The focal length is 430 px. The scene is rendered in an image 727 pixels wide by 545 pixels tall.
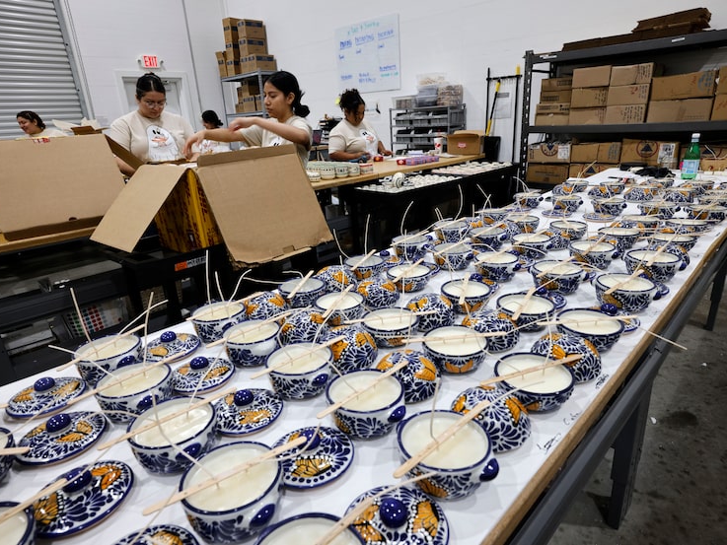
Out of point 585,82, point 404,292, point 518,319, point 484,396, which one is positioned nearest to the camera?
point 484,396

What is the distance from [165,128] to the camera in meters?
3.06

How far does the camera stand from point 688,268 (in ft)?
4.22

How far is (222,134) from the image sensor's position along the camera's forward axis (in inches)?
90.9

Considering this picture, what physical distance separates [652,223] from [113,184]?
2250mm

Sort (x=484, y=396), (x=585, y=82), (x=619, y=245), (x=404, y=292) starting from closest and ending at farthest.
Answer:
(x=484, y=396)
(x=404, y=292)
(x=619, y=245)
(x=585, y=82)

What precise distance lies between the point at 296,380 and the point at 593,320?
2.17 feet

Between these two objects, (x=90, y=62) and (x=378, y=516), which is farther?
(x=90, y=62)

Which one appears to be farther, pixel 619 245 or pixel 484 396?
pixel 619 245

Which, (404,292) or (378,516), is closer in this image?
(378,516)

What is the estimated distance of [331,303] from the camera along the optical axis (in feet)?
3.60

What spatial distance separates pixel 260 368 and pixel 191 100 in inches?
288

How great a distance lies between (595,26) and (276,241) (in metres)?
3.98

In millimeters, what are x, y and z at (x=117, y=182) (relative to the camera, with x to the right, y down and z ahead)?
(-1111, -406, 1924)

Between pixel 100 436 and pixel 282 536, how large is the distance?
0.40 metres

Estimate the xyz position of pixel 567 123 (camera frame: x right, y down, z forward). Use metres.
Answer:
(1.85, -1.35, 3.85)

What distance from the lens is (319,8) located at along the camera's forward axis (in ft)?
20.0

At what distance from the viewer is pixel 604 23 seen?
385cm

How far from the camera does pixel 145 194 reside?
155 centimetres

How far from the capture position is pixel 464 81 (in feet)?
16.3

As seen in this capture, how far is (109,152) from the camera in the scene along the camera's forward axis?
74.1 inches

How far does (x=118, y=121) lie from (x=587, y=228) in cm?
291

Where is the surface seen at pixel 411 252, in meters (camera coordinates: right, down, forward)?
(0.16, -0.06, 1.38)
